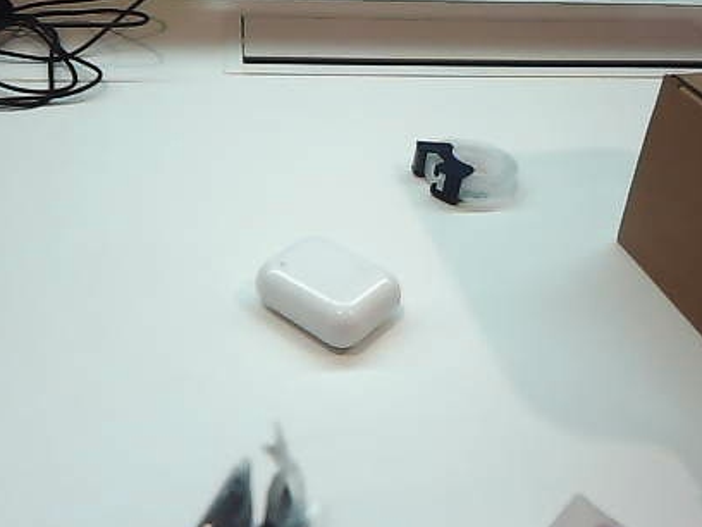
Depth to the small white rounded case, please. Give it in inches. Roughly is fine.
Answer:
12 inches.
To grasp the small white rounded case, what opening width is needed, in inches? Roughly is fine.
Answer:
2 inches.
